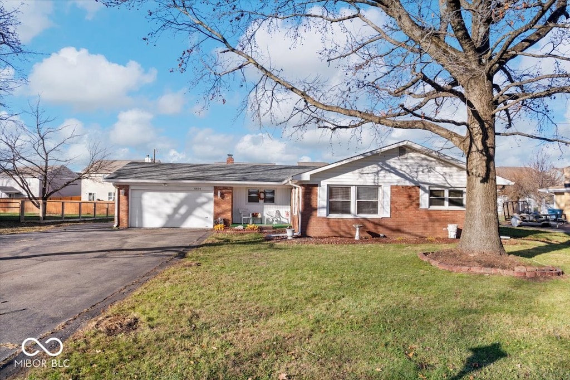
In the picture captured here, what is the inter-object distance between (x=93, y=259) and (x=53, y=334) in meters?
6.31

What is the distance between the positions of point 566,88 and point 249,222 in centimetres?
1644

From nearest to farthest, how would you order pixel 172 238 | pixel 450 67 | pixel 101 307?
pixel 101 307 → pixel 450 67 → pixel 172 238

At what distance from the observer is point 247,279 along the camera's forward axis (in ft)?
26.9

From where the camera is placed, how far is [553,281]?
8.09m

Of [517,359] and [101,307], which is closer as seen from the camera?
[517,359]

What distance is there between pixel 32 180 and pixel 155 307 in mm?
56250

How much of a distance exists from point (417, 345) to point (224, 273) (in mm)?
4972

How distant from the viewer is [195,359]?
438 cm

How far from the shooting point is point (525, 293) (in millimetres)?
7148

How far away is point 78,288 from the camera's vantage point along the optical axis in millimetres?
7727

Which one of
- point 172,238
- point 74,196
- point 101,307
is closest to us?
point 101,307

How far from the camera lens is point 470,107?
9914mm

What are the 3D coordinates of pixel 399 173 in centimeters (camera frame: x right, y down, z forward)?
(475, -70, 1680)

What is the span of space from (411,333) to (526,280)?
4.47 metres

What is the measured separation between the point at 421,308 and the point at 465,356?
5.69ft

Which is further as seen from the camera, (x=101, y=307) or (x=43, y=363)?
(x=101, y=307)

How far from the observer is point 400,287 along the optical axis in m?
7.57

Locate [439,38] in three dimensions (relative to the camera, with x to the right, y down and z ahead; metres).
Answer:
(3.86, -3.80, 10.18)

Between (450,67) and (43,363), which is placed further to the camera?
(450,67)

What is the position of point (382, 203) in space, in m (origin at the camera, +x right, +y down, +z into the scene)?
(4.05, 0.54, 16.86)

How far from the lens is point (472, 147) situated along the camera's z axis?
413 inches

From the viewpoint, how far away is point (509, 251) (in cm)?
1245
